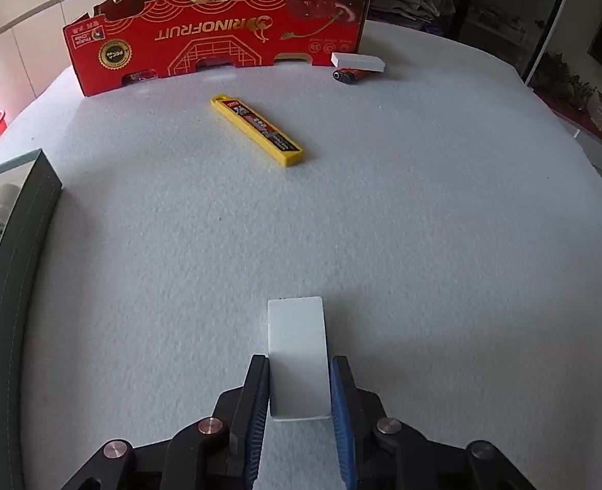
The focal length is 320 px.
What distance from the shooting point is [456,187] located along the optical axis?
202 millimetres

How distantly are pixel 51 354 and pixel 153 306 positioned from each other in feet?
0.203

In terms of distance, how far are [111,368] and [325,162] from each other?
16.8 cm

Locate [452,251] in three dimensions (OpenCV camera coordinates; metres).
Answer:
(0.087, 0.002, 0.168)

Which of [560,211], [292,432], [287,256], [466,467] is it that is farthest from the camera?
[560,211]

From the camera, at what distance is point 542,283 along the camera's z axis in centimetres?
16.4

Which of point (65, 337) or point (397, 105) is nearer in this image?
point (65, 337)

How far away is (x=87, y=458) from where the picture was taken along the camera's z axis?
3.48 inches

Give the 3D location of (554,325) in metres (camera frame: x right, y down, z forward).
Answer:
(0.160, 0.044, 0.147)

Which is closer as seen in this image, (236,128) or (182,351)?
(182,351)

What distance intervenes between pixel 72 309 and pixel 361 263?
0.150m

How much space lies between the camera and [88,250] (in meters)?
0.147

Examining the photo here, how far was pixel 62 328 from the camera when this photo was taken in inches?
4.75

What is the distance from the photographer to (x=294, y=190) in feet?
0.597

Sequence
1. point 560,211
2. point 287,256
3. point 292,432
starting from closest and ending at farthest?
point 292,432 < point 287,256 < point 560,211

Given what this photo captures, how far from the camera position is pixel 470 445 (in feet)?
0.199

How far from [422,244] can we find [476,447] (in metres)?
0.122

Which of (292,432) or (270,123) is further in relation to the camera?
(270,123)

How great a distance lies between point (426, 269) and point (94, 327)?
0.562ft

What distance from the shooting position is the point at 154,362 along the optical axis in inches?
4.68

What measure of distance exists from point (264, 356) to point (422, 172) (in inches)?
6.45

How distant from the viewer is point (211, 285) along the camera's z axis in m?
0.143

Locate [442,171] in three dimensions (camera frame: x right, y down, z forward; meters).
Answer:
(0.102, -0.056, 0.210)
